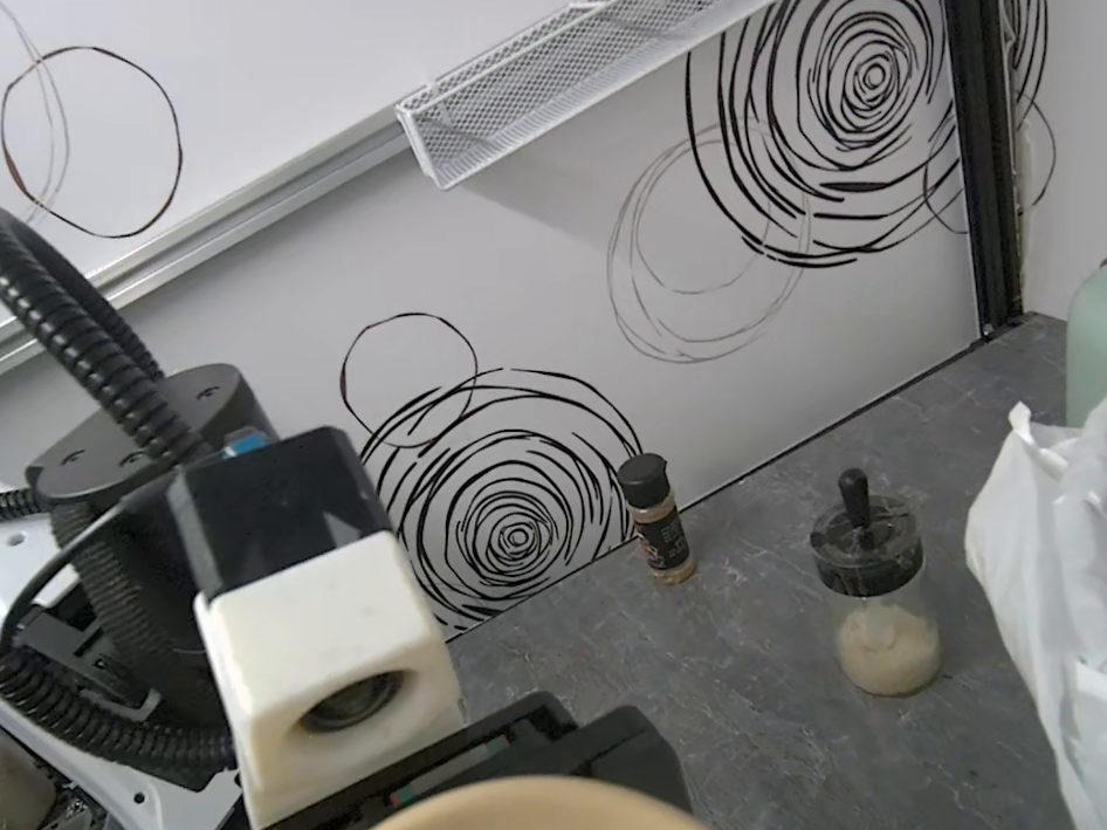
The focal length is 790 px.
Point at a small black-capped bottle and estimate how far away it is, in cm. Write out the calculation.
Pixel: (644, 475)
Endpoints: (637, 454), (674, 584)
Size in the image = √((674 − 637)² + (584 − 454)²) = 135 px
Real size ≈ 11.3 cm
Distance from the camera = focal length × real size / size in the image = 790 × 11.3 / 135 = 66.1 cm
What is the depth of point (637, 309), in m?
0.729
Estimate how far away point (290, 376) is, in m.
0.678
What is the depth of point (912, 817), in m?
0.452
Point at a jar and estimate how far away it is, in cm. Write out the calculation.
Pixel: (861, 539)
Endpoints: (848, 470), (902, 694)
Size in the image = √((902 − 848)² + (694 − 470)²) = 230 px
Real size ≈ 14.9 cm
Distance from the camera = focal length × real size / size in the image = 790 × 14.9 / 230 = 51.2 cm
